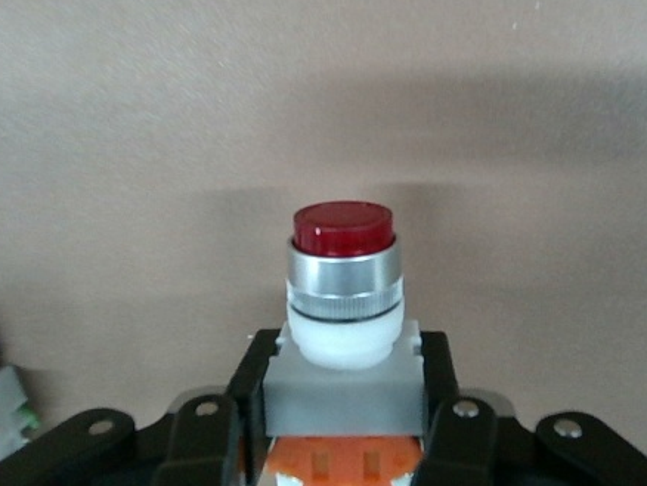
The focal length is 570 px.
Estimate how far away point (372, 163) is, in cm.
19.3
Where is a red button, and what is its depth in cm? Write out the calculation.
Pixel: (340, 228)
Endpoints: (294, 228), (392, 228)
Size in pixels = 392 - 294 = 98 px
True size ≈ 2.2 cm
Distance = focal length * true size / size in pixels = 570 * 2.2 / 98 = 12.8 cm
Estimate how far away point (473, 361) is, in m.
0.204
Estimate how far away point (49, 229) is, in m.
0.193
